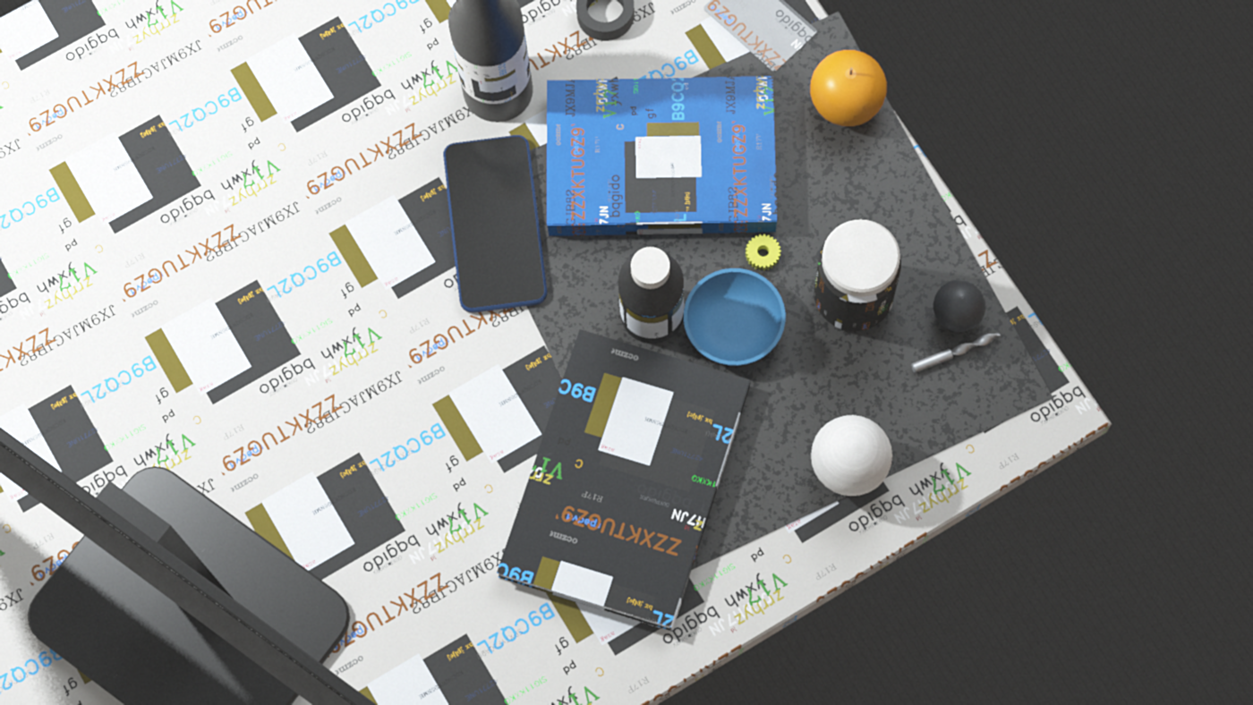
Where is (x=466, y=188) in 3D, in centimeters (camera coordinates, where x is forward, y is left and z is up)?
(206.1, 13.4, 13.8)

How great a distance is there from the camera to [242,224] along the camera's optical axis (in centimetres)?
206.6

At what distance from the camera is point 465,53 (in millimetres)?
1965

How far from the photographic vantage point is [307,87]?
2.102m

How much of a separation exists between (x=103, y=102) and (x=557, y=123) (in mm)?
392

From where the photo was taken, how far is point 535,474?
6.481 feet

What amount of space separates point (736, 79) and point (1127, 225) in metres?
0.998

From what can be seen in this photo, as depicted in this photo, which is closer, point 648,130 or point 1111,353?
point 648,130

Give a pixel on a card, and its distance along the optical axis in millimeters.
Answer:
(763,28), 2107 millimeters

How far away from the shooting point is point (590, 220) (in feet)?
6.664

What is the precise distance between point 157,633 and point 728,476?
0.473m

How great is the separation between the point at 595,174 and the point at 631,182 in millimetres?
30

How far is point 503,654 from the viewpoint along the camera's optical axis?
1.951 meters

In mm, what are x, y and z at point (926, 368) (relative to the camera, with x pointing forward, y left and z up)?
(2008, -245, -13)

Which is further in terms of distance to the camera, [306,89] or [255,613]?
[306,89]

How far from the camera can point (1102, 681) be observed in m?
2.761

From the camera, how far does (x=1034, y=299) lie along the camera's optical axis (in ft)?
9.511
